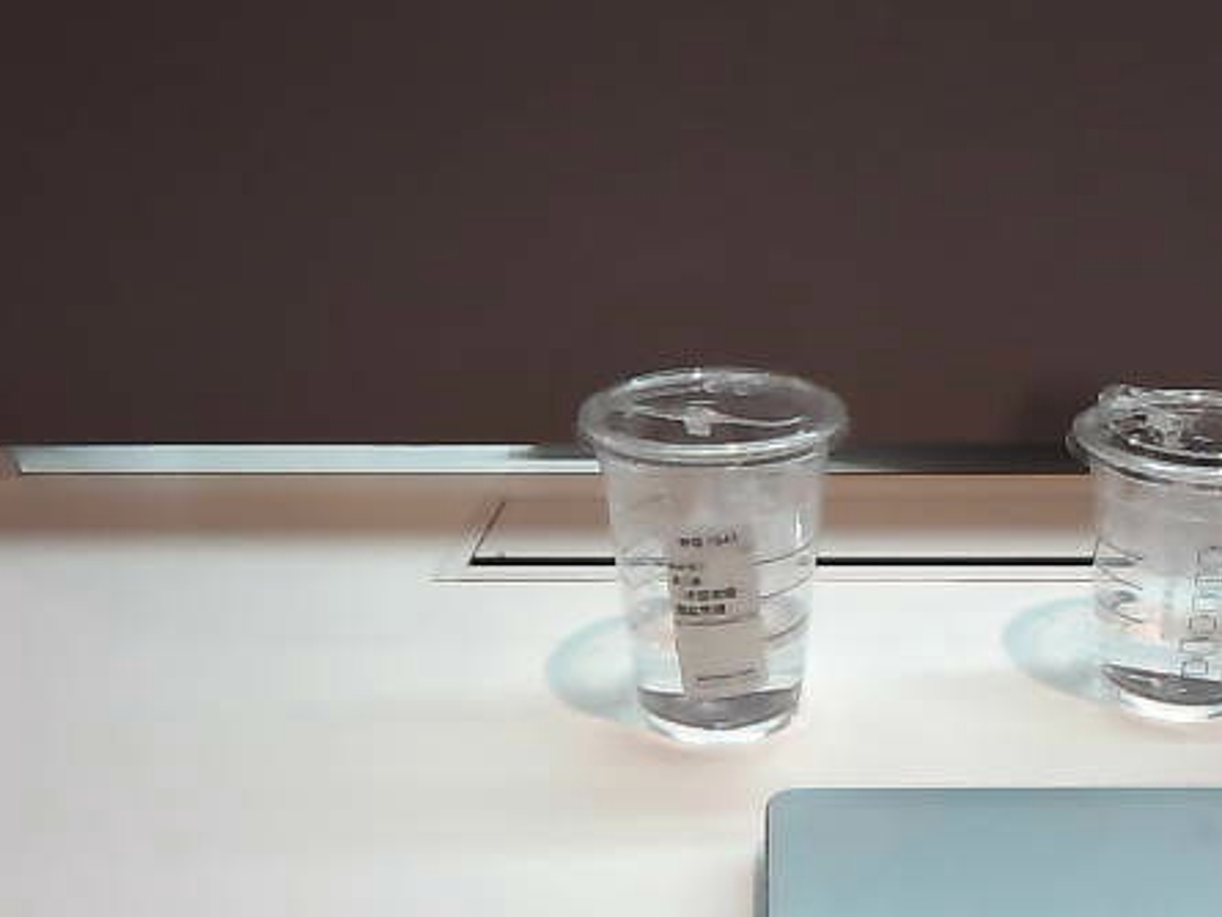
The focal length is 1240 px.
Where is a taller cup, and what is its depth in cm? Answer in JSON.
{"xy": [709, 451], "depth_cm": 41.1}
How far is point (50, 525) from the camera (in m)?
0.687
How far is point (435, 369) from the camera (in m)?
0.717
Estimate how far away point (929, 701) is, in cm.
49.7
